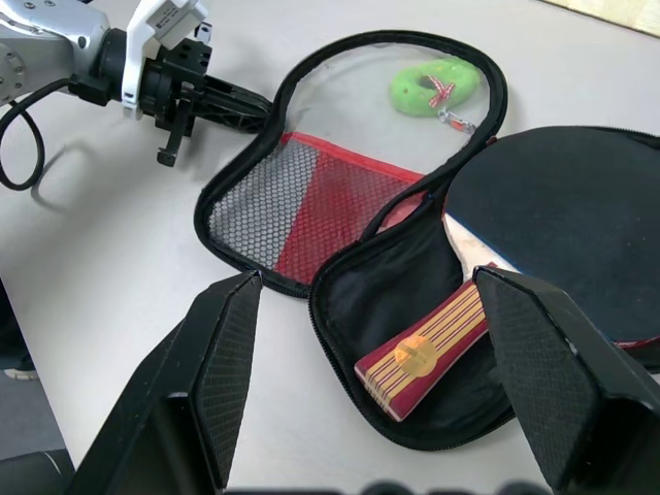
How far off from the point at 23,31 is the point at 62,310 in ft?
0.612

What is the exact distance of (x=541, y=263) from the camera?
0.237 m

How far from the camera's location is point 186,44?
12.32 inches

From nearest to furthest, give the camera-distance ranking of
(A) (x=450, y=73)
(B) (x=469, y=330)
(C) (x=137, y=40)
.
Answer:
(B) (x=469, y=330) → (C) (x=137, y=40) → (A) (x=450, y=73)

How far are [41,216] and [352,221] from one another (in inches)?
9.52

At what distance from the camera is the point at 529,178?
27.4 centimetres

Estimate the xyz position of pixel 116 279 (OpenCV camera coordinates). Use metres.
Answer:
(-0.141, 0.022, 0.274)

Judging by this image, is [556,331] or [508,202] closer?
[556,331]

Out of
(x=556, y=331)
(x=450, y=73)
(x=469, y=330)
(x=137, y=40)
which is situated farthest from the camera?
(x=450, y=73)

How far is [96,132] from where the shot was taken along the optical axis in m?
0.366

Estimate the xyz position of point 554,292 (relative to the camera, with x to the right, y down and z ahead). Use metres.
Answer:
(0.045, 0.009, 0.080)

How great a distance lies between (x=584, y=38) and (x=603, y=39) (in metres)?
0.017

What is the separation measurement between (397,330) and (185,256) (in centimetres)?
15.0

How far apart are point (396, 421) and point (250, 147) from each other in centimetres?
22.4

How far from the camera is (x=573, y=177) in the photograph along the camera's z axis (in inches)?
10.71

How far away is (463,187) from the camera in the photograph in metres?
0.272

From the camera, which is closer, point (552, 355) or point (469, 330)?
point (552, 355)

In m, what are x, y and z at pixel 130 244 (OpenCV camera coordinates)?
(-0.138, -0.002, 0.289)

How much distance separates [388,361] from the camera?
205 millimetres

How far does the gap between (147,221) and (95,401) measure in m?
0.128

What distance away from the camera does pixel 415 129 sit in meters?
0.326

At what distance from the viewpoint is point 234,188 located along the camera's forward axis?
0.306m

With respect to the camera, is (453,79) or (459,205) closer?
(459,205)
